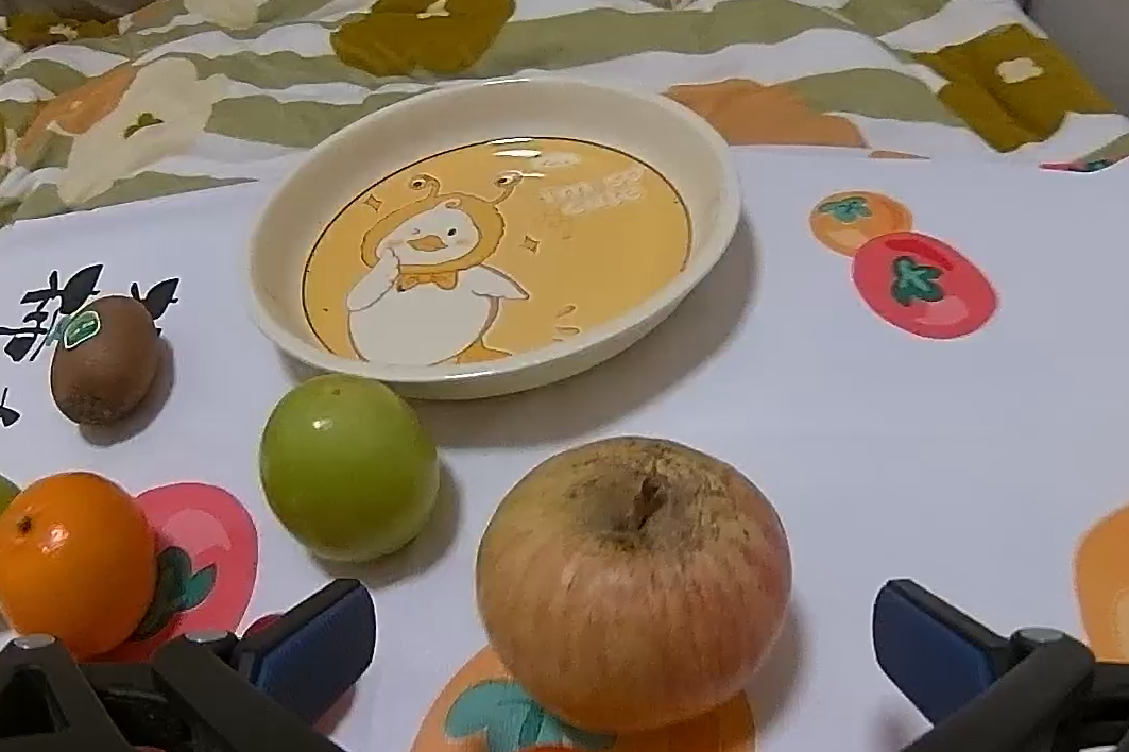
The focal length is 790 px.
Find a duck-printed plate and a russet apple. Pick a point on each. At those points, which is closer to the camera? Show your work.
Duck-printed plate: pixel (719, 156), depth ≈ 30.3 cm
Russet apple: pixel (634, 581), depth ≈ 15.9 cm
Compare the depths: 15.9 < 30.3
Closer: russet apple
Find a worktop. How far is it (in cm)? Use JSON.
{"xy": [979, 438], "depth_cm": 24.9}
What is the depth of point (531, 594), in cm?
16.4
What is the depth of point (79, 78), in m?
0.993
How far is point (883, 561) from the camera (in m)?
0.223
